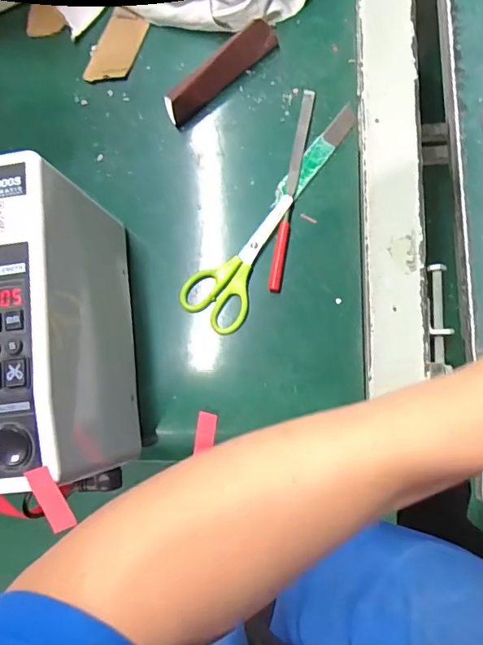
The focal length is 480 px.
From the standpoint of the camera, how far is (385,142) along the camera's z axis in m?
0.418

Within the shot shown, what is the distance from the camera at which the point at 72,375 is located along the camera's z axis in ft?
1.011

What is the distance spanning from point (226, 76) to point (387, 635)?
1.484 ft

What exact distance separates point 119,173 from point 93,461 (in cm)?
26.4

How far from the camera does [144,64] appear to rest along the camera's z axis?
1.519ft

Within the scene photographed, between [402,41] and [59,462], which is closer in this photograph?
[59,462]

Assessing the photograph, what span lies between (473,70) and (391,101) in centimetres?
8.5

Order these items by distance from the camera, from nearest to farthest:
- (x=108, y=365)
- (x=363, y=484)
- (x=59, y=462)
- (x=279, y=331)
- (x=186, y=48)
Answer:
(x=363, y=484), (x=59, y=462), (x=108, y=365), (x=279, y=331), (x=186, y=48)

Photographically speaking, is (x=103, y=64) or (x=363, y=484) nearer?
(x=363, y=484)

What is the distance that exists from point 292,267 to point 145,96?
0.218 meters

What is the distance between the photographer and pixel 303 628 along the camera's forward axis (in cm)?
30.5

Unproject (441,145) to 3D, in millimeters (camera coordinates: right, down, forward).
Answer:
(195, -172, 471)

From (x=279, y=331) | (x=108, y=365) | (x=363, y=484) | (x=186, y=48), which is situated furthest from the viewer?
(x=186, y=48)

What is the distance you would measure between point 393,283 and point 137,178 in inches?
9.82

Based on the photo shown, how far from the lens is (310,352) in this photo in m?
0.413

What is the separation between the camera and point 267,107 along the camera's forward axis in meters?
0.443

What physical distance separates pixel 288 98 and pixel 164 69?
0.123 metres

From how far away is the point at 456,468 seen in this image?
0.159m

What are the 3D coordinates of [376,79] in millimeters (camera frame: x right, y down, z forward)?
(119, -214, 426)

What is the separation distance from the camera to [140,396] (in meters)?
0.418

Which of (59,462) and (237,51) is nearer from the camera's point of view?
(59,462)

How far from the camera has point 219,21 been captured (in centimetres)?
44.3

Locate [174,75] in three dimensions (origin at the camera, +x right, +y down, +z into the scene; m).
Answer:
(-0.064, -0.234, 0.459)
